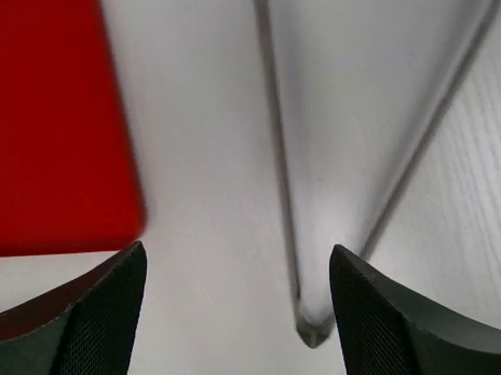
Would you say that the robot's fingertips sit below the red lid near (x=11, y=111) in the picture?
yes
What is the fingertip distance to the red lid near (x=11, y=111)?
about 0.237 meters
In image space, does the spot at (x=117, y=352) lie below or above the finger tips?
below
